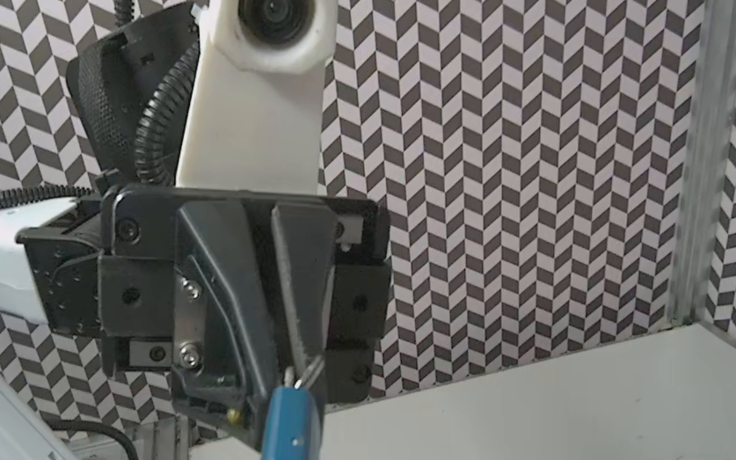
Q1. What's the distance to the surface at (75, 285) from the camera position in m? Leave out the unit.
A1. 0.288

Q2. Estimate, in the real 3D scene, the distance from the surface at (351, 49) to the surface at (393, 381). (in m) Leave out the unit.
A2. 0.428

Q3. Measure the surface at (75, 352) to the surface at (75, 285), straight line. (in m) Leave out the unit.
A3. 0.472

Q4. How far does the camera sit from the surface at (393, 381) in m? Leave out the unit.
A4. 0.845

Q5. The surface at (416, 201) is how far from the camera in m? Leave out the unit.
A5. 0.759

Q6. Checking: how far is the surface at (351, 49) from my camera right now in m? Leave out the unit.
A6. 0.670

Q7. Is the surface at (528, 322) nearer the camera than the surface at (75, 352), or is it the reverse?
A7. surface at (75, 352)

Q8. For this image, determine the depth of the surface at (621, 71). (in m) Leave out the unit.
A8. 0.781

